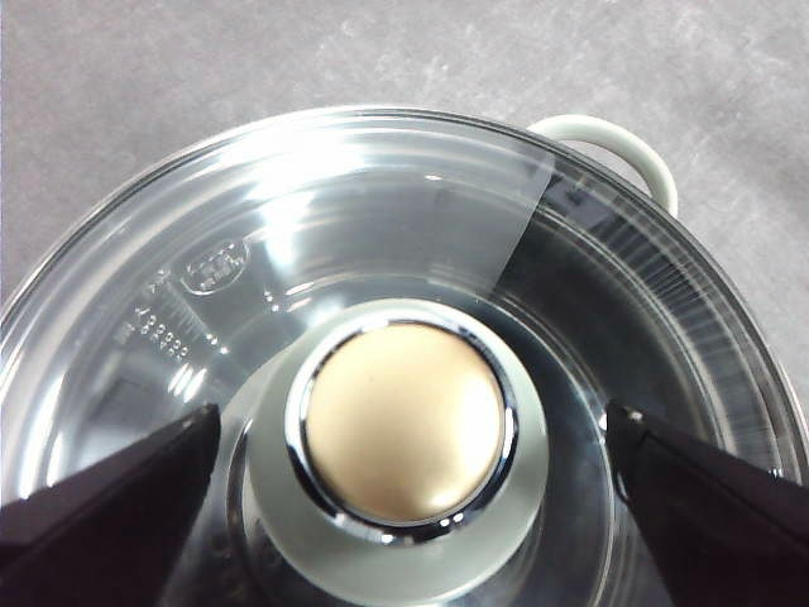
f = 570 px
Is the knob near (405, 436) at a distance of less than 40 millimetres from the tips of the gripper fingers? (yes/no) yes
